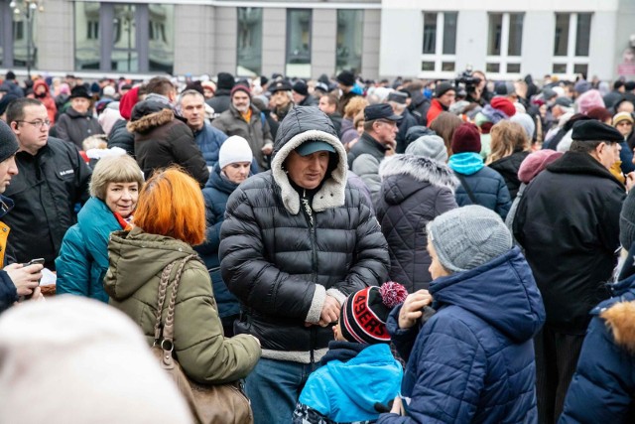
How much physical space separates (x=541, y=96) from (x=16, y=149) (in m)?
16.4

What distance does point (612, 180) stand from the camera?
5461 mm

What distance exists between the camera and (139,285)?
355cm

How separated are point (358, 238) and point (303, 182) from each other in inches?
16.3

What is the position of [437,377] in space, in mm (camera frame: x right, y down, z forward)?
(388, 538, 2867)

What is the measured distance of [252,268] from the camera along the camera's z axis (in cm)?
420

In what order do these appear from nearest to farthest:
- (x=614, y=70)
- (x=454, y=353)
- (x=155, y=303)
(x=454, y=353)
(x=155, y=303)
(x=614, y=70)

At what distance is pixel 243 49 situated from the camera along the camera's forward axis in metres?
35.0

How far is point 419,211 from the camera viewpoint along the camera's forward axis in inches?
226

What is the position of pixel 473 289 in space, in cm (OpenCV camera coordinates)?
(53, 26, 297)

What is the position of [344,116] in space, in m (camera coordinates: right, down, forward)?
(0.36, -1.26, 11.72)

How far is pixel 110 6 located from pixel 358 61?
32.8 ft

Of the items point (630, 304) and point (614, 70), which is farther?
point (614, 70)

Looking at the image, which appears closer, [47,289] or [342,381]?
[342,381]

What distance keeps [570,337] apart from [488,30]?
2961 cm

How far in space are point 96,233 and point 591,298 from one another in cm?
301

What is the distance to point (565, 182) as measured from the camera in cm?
548

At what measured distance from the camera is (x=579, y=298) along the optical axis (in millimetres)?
5480

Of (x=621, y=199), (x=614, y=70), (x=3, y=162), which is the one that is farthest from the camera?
(x=614, y=70)

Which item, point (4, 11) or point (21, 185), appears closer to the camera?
point (21, 185)

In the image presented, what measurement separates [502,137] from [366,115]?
1286 mm

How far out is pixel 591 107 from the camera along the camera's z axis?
35.7 feet

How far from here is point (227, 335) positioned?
620 cm
